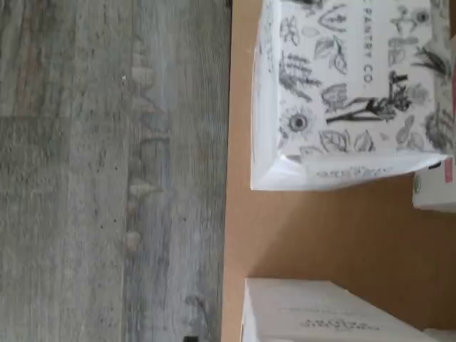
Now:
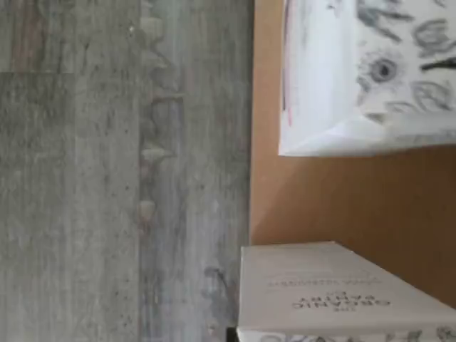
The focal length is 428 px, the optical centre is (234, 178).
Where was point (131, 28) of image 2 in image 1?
[123, 77]
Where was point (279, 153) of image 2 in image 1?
[251, 188]
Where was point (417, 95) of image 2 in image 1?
[323, 141]
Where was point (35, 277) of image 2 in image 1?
[27, 304]
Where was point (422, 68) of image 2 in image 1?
[327, 120]
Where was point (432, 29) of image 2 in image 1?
[334, 91]
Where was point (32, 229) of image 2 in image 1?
[25, 259]
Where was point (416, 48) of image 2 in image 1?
[322, 106]
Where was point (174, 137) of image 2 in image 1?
[159, 174]
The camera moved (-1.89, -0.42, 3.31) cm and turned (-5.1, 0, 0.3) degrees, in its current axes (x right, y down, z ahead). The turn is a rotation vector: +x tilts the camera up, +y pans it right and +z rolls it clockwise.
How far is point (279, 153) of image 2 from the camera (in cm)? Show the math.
In image 1: (251, 188)
Lens distortion: small
Without the rotation = (251, 188) rotated by (5.1, 0, -0.3) degrees = (251, 150)
Parallax in x = 251 − 279 = -28 px
Pixels from centre = 251 − 234 = 17 px
Depth = (focal length × move right − pixels from centre × move ahead) ÷ parallax = (428 × (-1.89) − 17 × 3.31) ÷ (-28) = (-808.92 − 56.27) ÷ (-28) = -865.19 ÷ (-28) = 30.9 cm
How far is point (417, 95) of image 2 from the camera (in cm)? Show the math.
In image 1: (323, 141)
Lens distortion: small
Without the rotation = (323, 141) rotated by (5.1, 0, -0.3) degrees = (324, 102)
Parallax in x = 324 − 417 = -93 px
Pixels from centre = 324 − 234 = 90 px
Depth = (focal length × move right − pixels from centre × move ahead) ÷ parallax = (428 × (-1.89) − 90 × 3.31) ÷ (-93) = (-808.92 − 297.9) ÷ (-93) = -1106.82 ÷ (-93) = 11.9 cm
